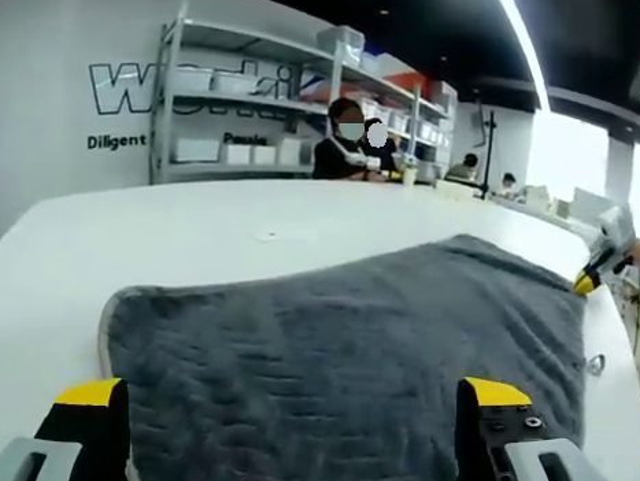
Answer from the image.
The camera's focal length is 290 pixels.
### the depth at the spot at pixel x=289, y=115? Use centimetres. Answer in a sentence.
The spot at pixel x=289, y=115 has a depth from the camera of 297.5 cm.

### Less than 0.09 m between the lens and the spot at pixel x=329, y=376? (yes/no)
No

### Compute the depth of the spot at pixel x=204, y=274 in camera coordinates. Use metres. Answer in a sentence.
The estimated depth of the spot at pixel x=204, y=274 from the camera is 0.305 m.

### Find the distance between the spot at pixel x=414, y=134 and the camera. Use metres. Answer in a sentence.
In this image, the depth of the spot at pixel x=414, y=134 is roughly 3.476 m.

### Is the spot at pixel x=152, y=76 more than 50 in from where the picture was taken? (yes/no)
Yes

